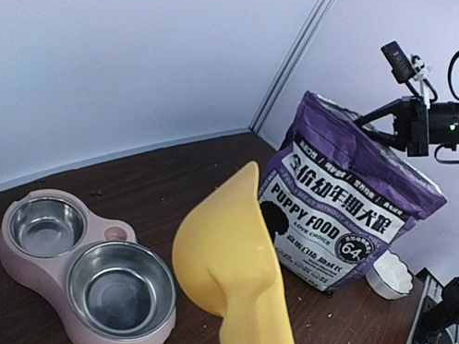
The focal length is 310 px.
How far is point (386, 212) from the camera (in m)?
0.43
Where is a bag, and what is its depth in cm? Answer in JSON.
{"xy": [339, 196], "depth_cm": 44.6}
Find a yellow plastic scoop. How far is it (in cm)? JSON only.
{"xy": [224, 258], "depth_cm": 11.8}
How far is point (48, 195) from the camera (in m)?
0.40
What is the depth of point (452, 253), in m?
0.78
